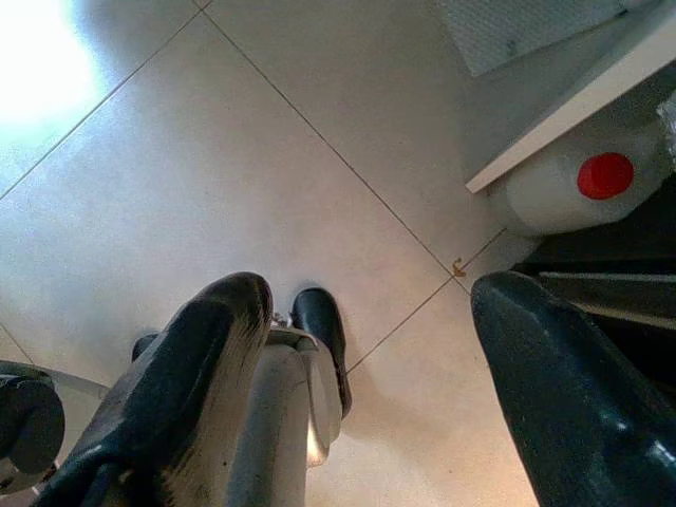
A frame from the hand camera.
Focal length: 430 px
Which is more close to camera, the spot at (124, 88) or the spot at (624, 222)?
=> the spot at (624, 222)
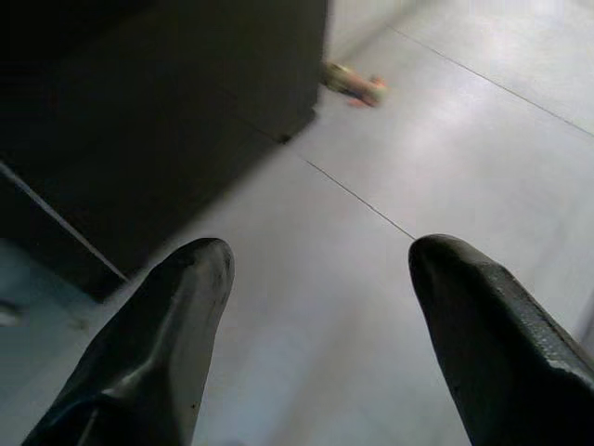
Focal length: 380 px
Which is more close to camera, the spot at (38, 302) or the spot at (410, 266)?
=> the spot at (410, 266)
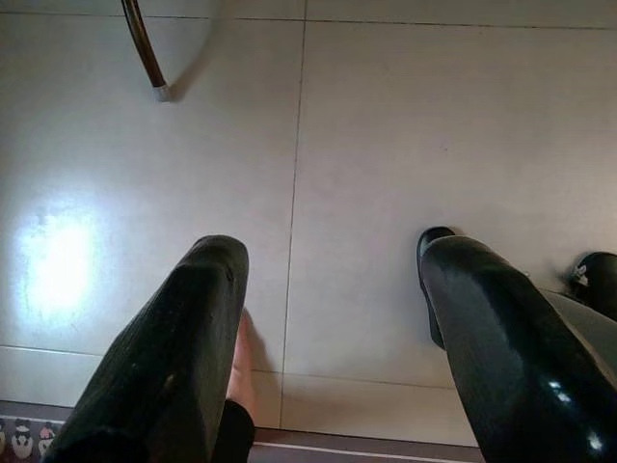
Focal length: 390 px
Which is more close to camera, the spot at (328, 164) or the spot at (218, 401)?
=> the spot at (218, 401)
